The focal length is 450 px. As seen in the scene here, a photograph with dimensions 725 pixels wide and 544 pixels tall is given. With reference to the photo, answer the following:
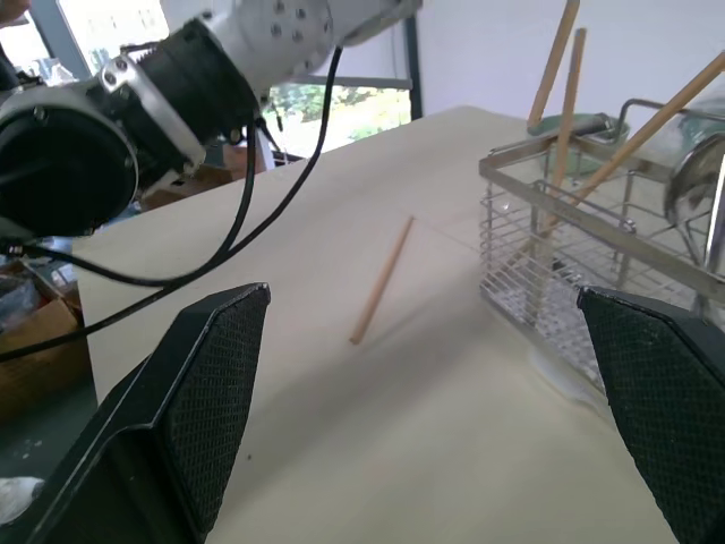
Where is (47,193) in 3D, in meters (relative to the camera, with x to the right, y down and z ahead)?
(-0.138, -0.035, 0.198)

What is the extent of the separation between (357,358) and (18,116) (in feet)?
0.884

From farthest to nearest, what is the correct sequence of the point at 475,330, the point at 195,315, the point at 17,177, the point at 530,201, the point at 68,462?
the point at 475,330 > the point at 530,201 > the point at 17,177 > the point at 195,315 > the point at 68,462

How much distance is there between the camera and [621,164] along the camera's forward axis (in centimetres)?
28.9

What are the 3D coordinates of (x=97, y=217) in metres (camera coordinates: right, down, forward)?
(-0.125, -0.026, 0.214)

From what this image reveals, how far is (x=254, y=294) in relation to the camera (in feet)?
0.307

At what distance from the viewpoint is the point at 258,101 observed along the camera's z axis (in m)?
0.253

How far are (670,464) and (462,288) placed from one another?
35.7cm

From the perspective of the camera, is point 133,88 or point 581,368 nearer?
point 133,88

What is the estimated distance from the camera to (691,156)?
0.799ft

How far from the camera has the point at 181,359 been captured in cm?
6.6

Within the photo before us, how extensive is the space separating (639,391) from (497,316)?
0.311m

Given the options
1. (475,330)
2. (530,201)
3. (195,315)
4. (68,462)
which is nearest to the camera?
(68,462)

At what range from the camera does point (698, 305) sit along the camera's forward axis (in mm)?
219

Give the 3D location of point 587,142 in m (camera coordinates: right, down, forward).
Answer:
(0.164, -0.092, 0.315)

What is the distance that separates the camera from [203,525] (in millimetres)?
66

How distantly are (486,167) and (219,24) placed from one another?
19.8 cm

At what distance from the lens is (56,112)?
18.6 cm

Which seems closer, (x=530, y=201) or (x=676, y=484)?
(x=676, y=484)

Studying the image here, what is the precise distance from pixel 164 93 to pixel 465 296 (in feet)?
0.973

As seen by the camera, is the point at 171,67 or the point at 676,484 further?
the point at 171,67

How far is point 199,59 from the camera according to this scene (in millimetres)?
228

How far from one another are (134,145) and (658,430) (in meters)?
0.234
